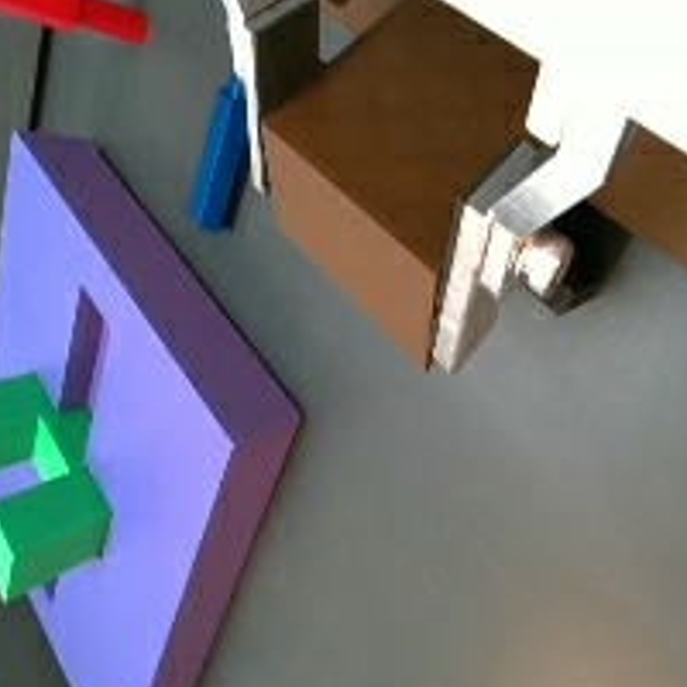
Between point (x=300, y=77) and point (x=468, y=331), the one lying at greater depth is point (x=300, y=77).
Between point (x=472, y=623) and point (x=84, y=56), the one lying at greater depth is point (x=84, y=56).
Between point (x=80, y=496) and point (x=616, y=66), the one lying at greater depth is point (x=80, y=496).
